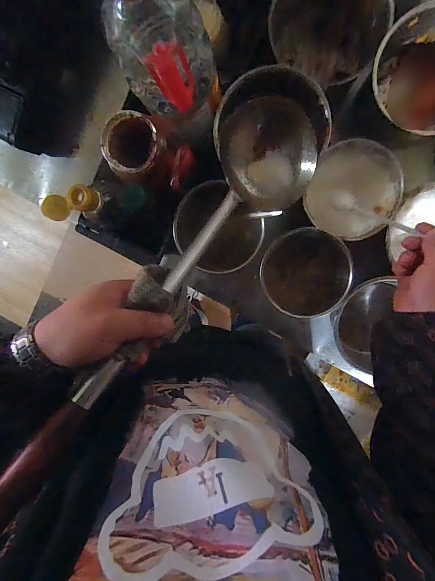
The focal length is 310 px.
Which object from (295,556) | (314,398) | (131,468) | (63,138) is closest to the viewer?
(295,556)

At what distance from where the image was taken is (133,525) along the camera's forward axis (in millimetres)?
198

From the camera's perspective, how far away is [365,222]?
0.477 m

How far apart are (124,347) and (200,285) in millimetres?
308

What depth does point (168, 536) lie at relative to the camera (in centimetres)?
19.5

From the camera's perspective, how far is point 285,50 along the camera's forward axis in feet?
1.708

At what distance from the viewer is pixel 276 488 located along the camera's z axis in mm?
222

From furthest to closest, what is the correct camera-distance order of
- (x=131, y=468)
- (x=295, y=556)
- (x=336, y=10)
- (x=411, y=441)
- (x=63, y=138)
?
(x=63, y=138)
(x=336, y=10)
(x=411, y=441)
(x=131, y=468)
(x=295, y=556)

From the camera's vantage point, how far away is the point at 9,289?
146.2 centimetres

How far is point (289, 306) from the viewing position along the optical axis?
57.0 cm

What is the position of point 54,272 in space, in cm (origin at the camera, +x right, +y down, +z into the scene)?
(-74.2, -8.0, 142.8)

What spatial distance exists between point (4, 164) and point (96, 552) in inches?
26.51

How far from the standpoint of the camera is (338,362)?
564 mm

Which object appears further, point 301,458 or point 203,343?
point 203,343

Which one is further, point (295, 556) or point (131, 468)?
point (131, 468)

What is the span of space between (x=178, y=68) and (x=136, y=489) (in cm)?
41.6

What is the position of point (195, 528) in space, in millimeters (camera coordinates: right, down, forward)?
(-14, 156, 200)

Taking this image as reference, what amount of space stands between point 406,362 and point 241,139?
0.332m

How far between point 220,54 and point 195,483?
0.583m

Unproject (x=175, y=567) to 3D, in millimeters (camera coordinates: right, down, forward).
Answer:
(-25, 163, 179)

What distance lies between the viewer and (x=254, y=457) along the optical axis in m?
0.246

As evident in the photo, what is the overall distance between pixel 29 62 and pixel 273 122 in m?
0.418

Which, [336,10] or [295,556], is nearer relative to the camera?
[295,556]
